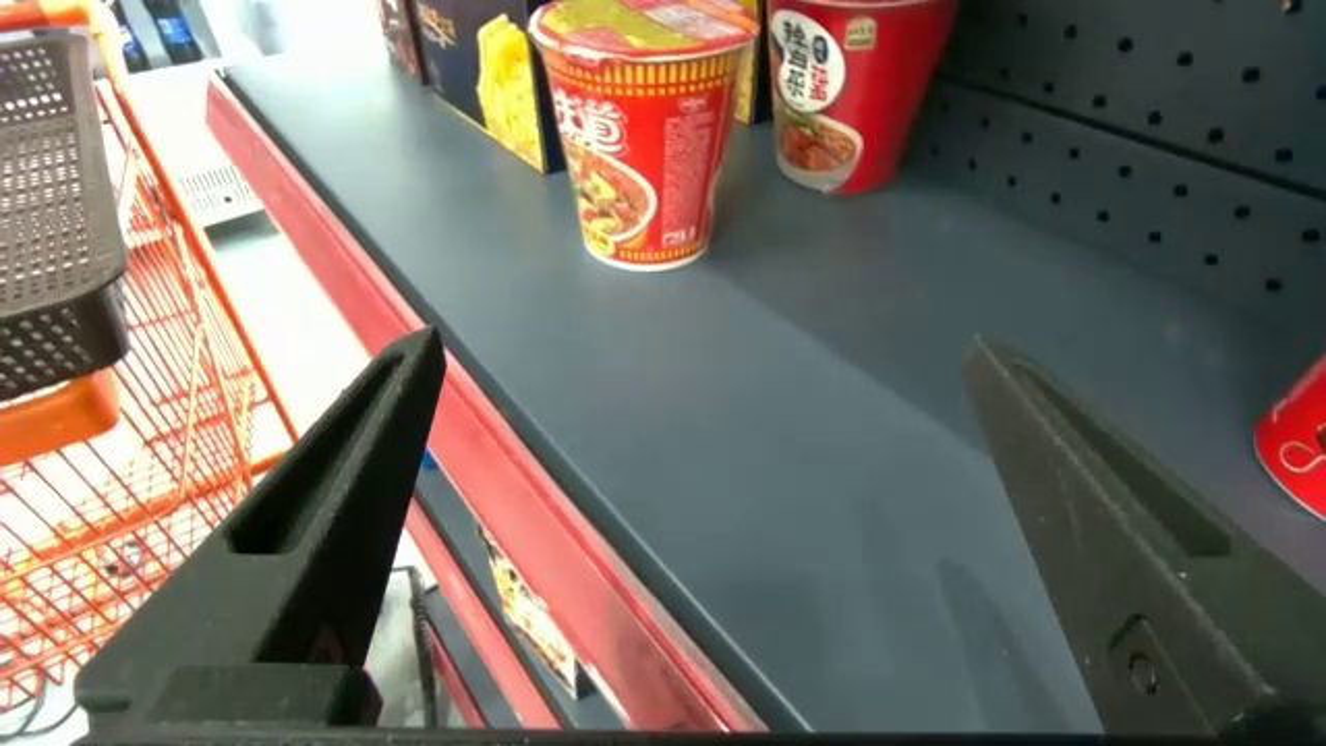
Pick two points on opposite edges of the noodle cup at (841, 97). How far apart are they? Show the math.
Real size: about 8.2 cm
Endpoints: (773, 97), (923, 97)
Apparent size = 923 - 773 = 150 px
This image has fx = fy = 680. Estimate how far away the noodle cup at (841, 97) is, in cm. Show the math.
Distance from the camera = focal length * real size / apparent size = 680 * 8.2 / 150 = 37.2 cm
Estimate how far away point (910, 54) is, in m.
0.35
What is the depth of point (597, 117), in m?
0.29
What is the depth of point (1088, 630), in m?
0.09
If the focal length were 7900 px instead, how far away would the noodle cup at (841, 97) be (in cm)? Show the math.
Distance from the camera = focal length * real size / apparent size = 7900 * 8.2 / 150 = 431.9 cm
